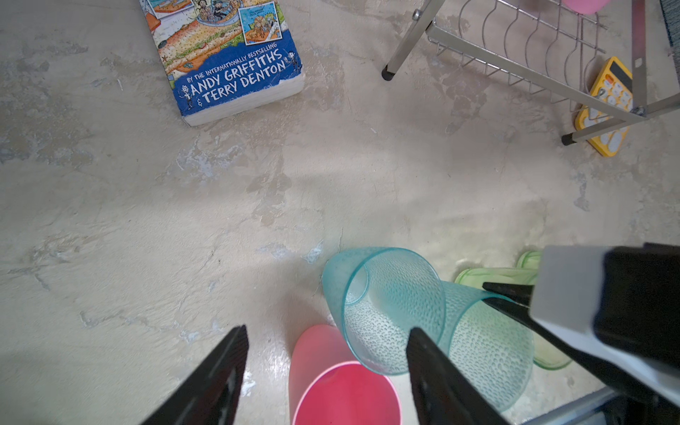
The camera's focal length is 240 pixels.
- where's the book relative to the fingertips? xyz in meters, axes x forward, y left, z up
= 0.147, 0.098, 0.196
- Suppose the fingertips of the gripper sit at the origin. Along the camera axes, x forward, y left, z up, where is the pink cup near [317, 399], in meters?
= 0.139, 0.008, -0.127
